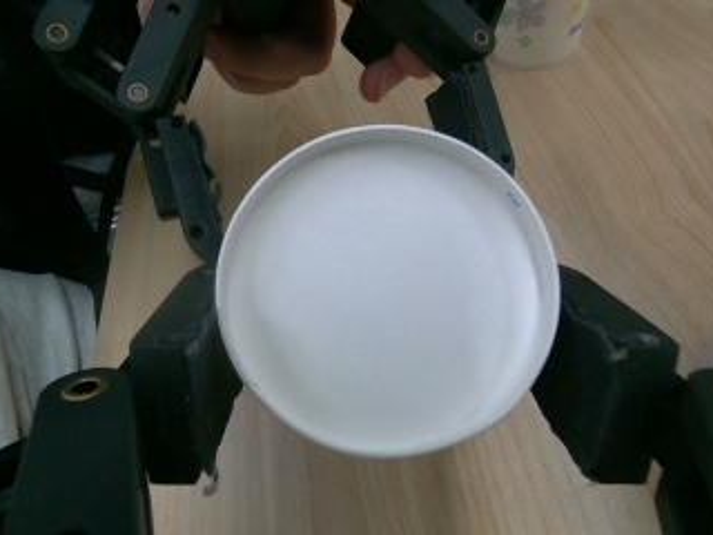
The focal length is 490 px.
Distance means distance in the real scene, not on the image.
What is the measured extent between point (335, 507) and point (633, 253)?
172 millimetres

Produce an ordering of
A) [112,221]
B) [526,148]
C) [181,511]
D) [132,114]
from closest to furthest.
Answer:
[132,114] < [181,511] < [526,148] < [112,221]

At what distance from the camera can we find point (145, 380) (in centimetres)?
6.8

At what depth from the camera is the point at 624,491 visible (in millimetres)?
172

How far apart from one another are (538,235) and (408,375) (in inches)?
1.22

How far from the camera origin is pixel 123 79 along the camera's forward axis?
0.381ft

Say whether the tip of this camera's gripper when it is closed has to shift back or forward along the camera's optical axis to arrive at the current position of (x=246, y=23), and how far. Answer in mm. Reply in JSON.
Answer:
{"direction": "forward", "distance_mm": 58}

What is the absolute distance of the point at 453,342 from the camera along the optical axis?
0.078m

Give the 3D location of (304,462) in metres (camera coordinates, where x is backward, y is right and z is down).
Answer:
(-0.203, -0.022, 0.082)

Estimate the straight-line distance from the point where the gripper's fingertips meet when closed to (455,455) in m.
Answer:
0.109

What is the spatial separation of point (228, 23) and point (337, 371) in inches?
5.76

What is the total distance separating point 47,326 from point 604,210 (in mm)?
329

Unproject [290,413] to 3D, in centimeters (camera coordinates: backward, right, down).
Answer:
(-7.6, -1.0, 2.3)

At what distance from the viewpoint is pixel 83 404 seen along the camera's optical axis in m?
0.063

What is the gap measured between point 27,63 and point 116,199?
150 mm

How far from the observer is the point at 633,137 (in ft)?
0.862

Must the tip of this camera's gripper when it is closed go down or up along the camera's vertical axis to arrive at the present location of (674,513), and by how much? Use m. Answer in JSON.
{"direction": "down", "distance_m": 0.027}

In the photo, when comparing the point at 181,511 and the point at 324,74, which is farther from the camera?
the point at 324,74

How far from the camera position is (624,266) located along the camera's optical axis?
22.1cm

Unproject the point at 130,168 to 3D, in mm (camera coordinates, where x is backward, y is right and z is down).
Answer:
(-358, -171, -75)

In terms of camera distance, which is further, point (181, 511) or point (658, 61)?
point (658, 61)

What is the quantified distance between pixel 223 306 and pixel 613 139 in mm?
258

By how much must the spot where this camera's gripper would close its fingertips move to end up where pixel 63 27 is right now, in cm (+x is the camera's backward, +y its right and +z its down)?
(-0.1, -7.6, -6.4)

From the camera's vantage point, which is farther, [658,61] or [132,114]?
[658,61]

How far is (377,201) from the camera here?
0.267 feet

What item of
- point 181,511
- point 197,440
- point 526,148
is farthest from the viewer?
point 526,148

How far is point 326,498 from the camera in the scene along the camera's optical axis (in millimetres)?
193
